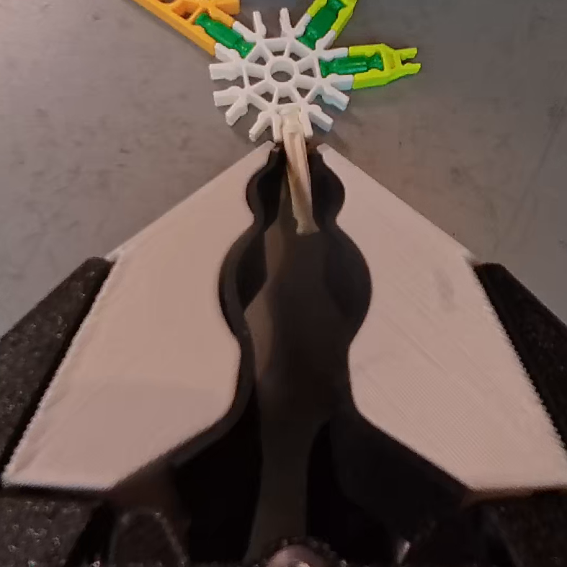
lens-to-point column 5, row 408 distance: 3 inches.
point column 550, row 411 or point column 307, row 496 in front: Point column 550, row 411.
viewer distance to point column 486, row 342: 3 inches.
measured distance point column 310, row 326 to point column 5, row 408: 3 inches.
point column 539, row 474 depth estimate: 3 inches.
